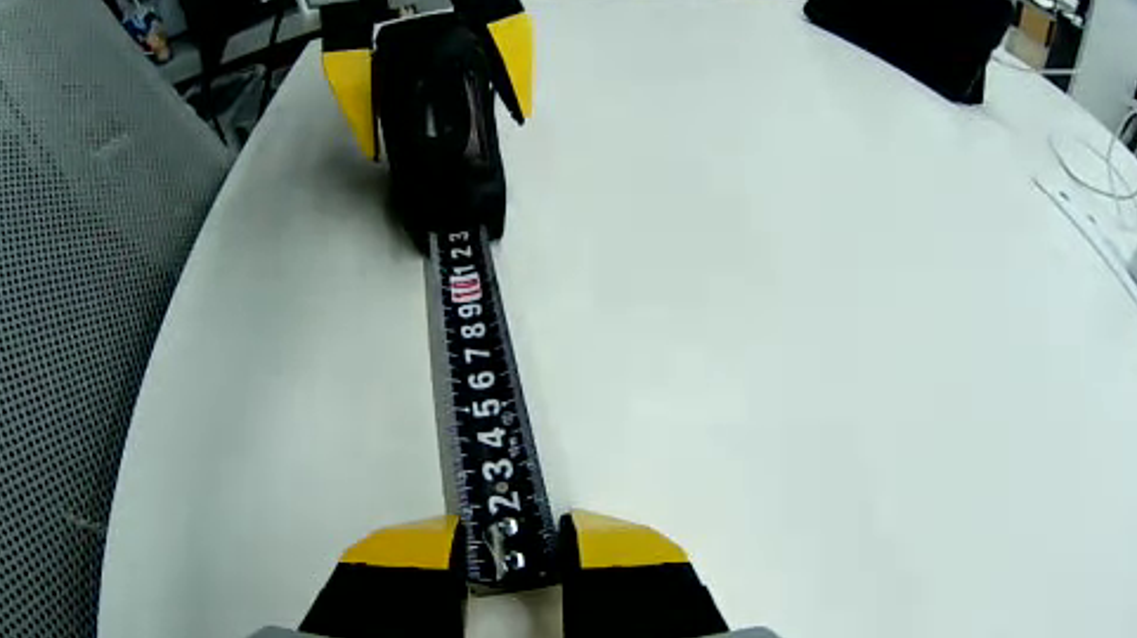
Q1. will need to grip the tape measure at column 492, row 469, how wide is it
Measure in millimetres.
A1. around 25 mm

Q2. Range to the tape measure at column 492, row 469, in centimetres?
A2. around 13.2 cm

